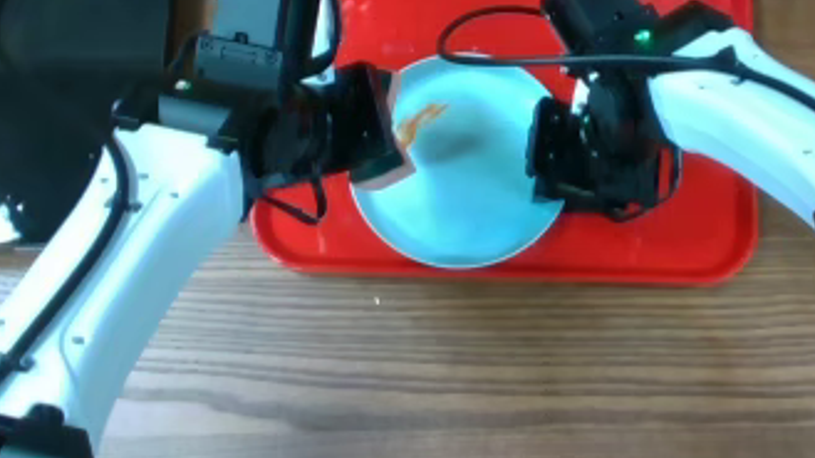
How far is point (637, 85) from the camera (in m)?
0.658
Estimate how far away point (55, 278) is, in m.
0.479
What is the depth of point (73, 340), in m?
0.457
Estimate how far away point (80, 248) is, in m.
0.494
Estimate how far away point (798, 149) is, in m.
0.538
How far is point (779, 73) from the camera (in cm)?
59.6
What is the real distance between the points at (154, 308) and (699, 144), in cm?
30.6
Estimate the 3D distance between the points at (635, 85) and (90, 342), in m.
0.339
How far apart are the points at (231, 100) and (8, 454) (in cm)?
22.6
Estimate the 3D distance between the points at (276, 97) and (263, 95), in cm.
2.2
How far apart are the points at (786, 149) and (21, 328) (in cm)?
35.0
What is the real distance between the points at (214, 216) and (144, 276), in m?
0.066
